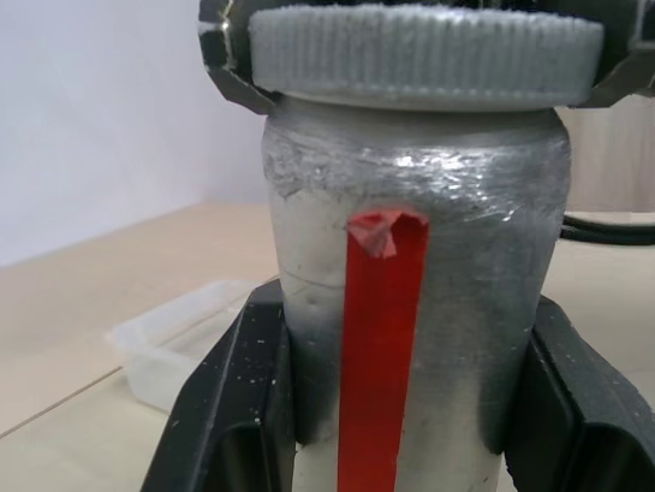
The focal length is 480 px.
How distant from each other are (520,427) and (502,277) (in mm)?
27

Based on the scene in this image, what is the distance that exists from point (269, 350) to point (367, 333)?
1.6cm

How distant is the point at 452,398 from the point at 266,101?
49 millimetres

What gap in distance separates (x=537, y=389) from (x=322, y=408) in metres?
0.032

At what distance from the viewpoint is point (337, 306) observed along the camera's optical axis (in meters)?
0.065

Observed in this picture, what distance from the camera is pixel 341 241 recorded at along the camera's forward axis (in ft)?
0.200

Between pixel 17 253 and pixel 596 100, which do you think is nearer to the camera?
pixel 596 100

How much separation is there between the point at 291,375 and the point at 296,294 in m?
0.015

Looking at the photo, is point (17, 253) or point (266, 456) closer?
point (266, 456)

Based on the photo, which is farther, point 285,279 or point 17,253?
point 17,253

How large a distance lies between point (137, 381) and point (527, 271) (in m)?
0.282

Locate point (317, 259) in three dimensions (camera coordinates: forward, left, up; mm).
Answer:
(64, 1, -2)

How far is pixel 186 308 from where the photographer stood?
13.64 inches

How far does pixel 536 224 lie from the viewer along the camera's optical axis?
6.1 cm

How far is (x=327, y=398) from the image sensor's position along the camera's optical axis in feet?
0.236

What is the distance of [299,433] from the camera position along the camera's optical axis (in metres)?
0.079

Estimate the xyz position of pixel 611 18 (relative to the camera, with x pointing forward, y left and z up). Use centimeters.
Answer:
(6.0, -3.6, 2.9)

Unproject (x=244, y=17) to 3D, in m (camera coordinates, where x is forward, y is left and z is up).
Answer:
(0.063, 0.011, 0.030)

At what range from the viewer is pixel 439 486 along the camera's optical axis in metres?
0.073

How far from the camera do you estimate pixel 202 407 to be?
6.1 centimetres

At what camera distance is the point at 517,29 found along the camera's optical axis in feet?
0.173
